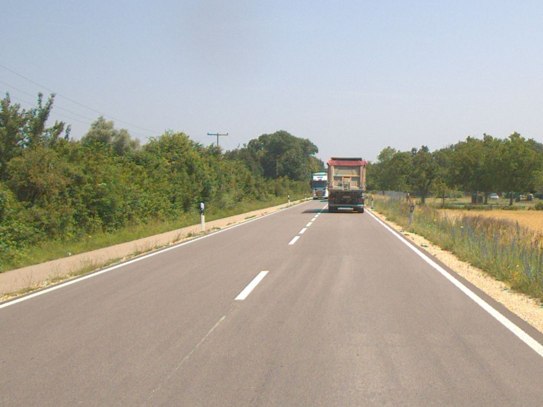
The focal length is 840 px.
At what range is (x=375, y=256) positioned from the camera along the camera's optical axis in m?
19.3

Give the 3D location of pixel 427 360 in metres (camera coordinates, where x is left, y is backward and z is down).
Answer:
(-1.44, -7.67, 1.38)

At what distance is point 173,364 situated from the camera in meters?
7.56

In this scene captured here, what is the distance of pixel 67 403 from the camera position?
631cm

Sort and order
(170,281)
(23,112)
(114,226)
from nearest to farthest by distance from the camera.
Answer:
(170,281), (114,226), (23,112)

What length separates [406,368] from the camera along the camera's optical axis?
7.21 m

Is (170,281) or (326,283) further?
(170,281)

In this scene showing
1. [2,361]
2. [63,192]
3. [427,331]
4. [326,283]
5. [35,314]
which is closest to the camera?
[2,361]

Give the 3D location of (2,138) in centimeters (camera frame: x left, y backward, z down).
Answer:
(1232, -4013, -286)

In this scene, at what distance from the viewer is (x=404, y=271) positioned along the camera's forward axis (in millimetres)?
15869

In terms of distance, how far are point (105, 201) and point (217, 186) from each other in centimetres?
3281

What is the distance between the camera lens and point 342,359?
7724 millimetres

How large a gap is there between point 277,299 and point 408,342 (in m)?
3.53

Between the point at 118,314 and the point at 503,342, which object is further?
the point at 118,314

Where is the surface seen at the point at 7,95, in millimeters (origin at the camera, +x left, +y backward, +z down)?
(12256, -40502, -4811)

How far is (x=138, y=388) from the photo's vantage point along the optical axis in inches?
264

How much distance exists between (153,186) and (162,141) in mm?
27654

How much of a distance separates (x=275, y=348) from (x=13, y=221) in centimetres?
1816

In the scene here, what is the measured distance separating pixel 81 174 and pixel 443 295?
61.0 ft

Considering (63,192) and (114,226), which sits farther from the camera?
(114,226)

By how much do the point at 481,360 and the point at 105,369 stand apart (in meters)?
3.37

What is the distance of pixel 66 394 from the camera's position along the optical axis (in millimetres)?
6614

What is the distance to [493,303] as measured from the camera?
1141 cm
